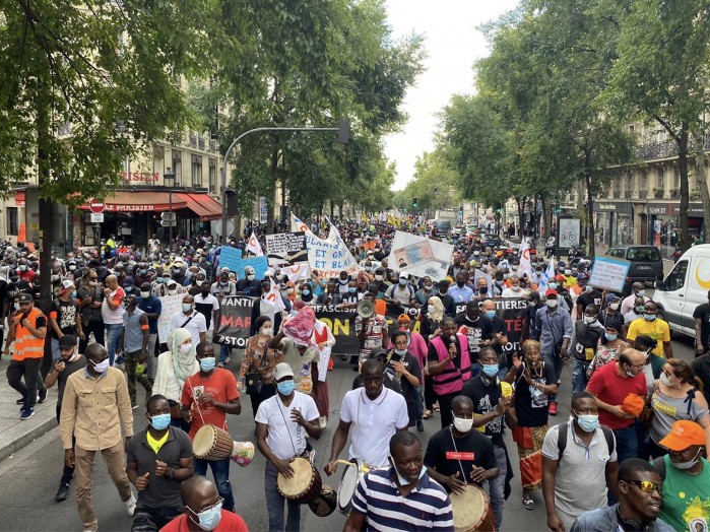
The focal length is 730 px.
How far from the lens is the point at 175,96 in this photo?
11.7 metres

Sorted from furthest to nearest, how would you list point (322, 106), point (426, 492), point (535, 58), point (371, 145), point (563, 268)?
1. point (371, 145)
2. point (535, 58)
3. point (563, 268)
4. point (322, 106)
5. point (426, 492)

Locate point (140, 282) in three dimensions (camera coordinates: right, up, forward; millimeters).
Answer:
(-4484, -351, 15189)

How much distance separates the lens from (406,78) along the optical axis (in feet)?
123

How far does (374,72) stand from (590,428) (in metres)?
32.4

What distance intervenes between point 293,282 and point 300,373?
7919 millimetres

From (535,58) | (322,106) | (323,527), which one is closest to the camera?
(323,527)

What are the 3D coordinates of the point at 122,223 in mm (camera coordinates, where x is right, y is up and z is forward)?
(-13269, 2404, 41399)

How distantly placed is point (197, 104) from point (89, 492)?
3144 centimetres

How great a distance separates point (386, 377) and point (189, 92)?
33.6 meters

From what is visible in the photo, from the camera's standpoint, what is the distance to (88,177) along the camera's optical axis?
35.7 feet

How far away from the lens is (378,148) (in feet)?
156

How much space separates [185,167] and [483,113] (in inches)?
762

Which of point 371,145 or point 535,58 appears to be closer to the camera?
point 535,58

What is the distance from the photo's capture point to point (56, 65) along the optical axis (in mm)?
10473

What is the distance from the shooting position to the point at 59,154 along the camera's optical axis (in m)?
10.7

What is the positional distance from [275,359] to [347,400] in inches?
86.0

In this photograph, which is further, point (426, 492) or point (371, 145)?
point (371, 145)

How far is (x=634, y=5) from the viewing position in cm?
2198

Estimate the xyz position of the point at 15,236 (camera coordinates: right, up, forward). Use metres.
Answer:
(-20.88, 1.84, 44.55)

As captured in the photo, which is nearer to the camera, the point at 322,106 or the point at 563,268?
the point at 322,106

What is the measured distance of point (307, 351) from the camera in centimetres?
812

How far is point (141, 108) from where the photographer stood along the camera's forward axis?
11.4 meters
